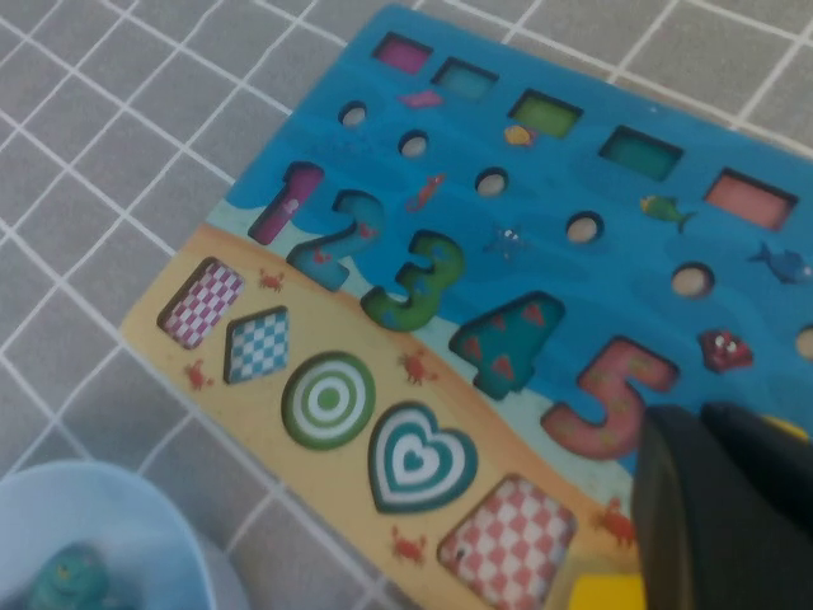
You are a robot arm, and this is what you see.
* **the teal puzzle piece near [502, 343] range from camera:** 25 centimeters.
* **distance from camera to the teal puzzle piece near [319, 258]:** 29 centimeters.
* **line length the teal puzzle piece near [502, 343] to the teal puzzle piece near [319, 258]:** 8 centimeters.
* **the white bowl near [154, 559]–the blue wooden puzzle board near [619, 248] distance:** 19 centimeters.
